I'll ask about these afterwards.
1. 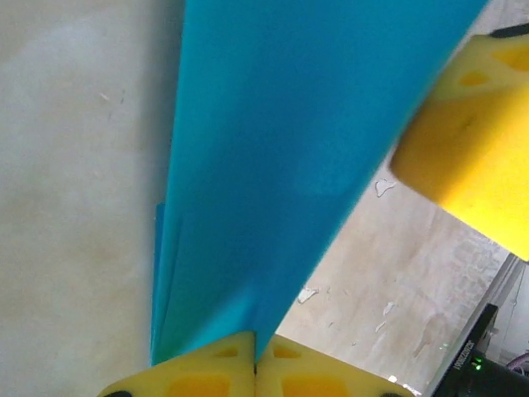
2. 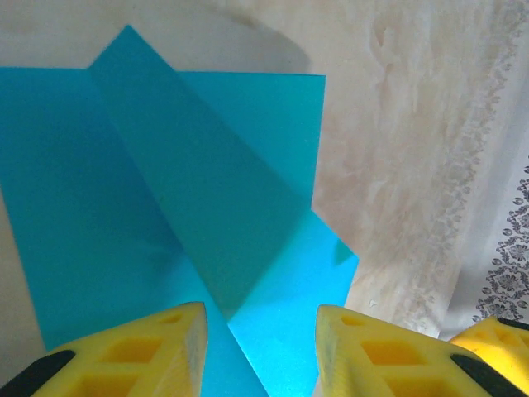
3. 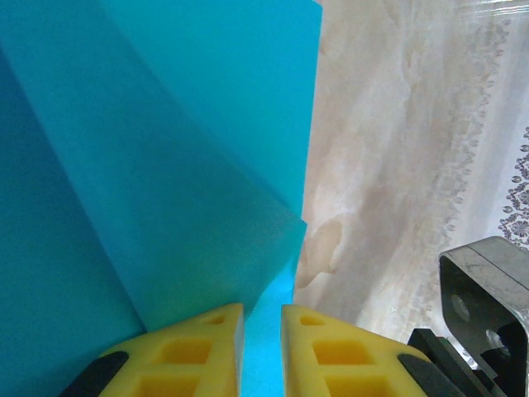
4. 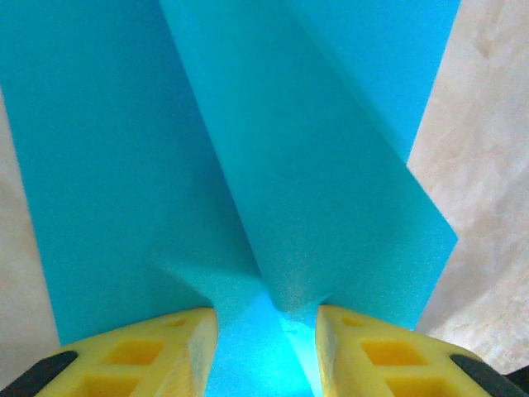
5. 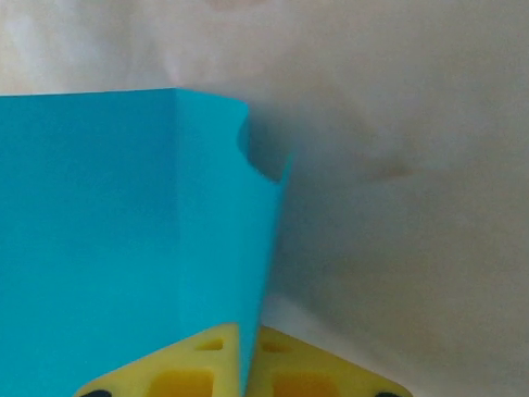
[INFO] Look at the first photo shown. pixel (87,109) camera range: 60 mm
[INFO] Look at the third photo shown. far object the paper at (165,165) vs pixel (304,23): pixel (304,23)
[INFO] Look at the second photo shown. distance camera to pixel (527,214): 573 mm
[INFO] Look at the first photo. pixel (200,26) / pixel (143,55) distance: 11 mm
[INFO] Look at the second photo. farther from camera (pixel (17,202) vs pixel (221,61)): pixel (221,61)
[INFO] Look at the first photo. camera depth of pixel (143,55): 65 mm
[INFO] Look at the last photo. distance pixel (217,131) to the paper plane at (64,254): 58 mm
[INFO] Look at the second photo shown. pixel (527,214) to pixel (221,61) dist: 691 mm
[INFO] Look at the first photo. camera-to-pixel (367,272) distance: 160 mm
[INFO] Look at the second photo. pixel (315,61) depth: 119 mm
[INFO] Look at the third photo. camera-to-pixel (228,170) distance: 77 mm
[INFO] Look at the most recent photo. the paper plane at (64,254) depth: 117 mm
